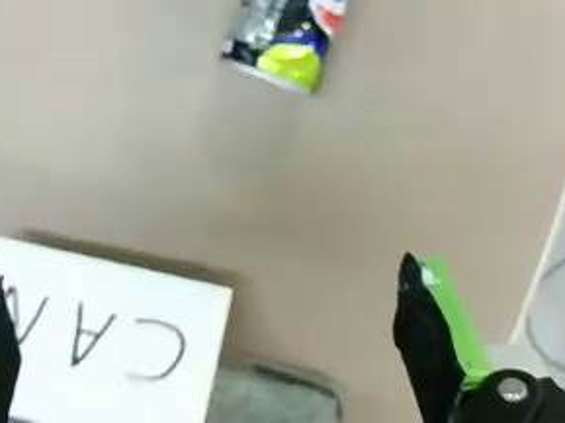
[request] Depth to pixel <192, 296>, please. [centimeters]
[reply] 34.9 cm
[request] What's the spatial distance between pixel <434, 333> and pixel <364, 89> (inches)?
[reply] 10.2 in
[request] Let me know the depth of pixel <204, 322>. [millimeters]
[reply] 340 mm
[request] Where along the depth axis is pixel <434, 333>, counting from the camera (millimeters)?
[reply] 126 mm
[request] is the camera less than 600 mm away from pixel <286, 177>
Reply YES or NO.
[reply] YES
